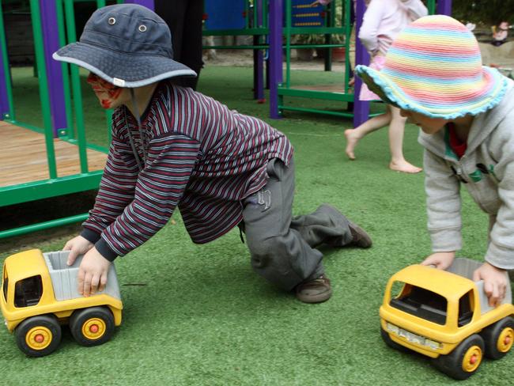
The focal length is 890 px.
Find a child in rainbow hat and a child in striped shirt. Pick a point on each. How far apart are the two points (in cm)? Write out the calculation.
Child in rainbow hat: pixel (455, 136), depth ≈ 179.6 cm
Child in striped shirt: pixel (189, 165), depth ≈ 182.0 cm
Gap across the image ≈ 54.2 cm
Depth gap = 182.0 - 179.6 = 2.4 cm
Total distance = sqrt(gap across the image^2 + depth gap^2) = sqrt(54.2^2 + 2.4^2) = 54.3 cm
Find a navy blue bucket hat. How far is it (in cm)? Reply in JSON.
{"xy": [125, 47], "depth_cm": 174.1}
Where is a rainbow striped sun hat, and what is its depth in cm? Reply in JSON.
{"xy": [436, 72], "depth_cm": 160.2}
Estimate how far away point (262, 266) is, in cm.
197.5
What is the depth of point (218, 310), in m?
1.973
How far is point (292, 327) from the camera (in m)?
1.882
